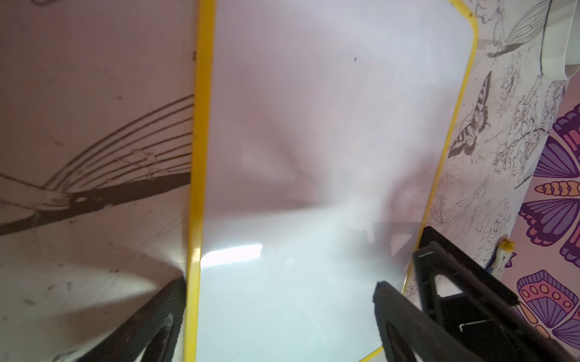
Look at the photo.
Operator: Calculate the distance from the surface at (120,116) to the surface at (215,172). Answer in centimeters.
Robot: 3.6
Operator: From the camera's point of view, which is nearer: the surface at (426,99) or the surface at (120,116)?
Robot: surface at (120,116)
Operator: In this picture, how far from the camera is the surface at (167,318)? Answer in centimeters.
Robot: 8.1
Operator: Estimate the distance between the camera and the surface at (215,172). Answer in centimeters.
Robot: 8.8
Operator: Between the surface at (426,99) and the surface at (196,267), how far is it? Answer in centimeters.
Robot: 18.0
Operator: How far is the surface at (167,318) located from the surface at (298,55)? Answer in centimeters.
Robot: 11.7
Operator: i need the depth for the surface at (196,267)
Answer in centimeters.
Robot: 9.4
Operator: What depth would a depth sensor at the camera report for the surface at (298,55)? Answer in centimeters.
Robot: 9.2
